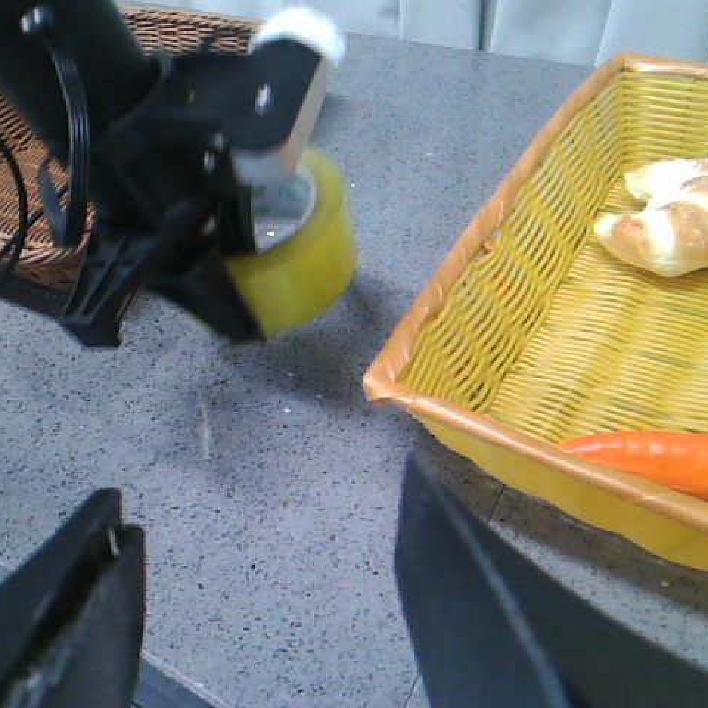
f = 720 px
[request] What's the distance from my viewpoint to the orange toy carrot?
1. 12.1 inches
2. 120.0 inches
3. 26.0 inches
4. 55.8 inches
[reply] 1. 12.1 inches
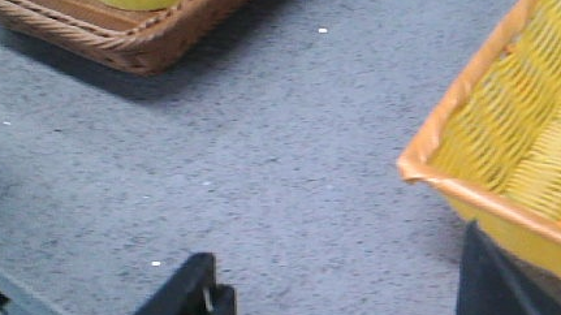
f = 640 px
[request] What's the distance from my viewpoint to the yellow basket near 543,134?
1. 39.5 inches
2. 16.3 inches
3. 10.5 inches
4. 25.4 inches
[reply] 2. 16.3 inches
